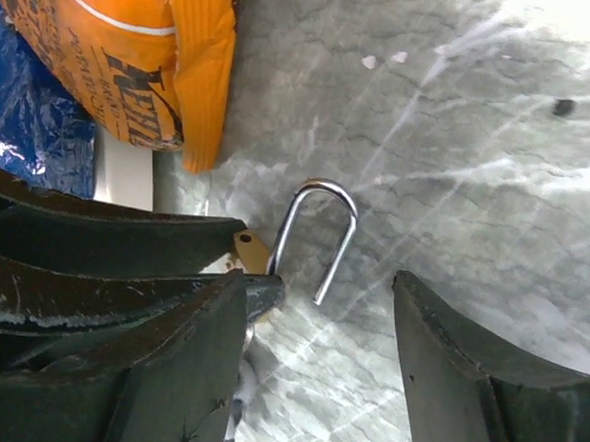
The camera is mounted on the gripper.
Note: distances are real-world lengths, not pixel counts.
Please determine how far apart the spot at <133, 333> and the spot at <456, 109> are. 9.6 cm
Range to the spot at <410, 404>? 11.7 cm
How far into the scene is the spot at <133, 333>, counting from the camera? 9.6 cm
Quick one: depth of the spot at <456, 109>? 12.1 cm
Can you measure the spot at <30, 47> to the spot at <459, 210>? 19.4 cm
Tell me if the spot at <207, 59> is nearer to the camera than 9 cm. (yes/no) no
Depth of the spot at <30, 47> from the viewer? 21.0 cm
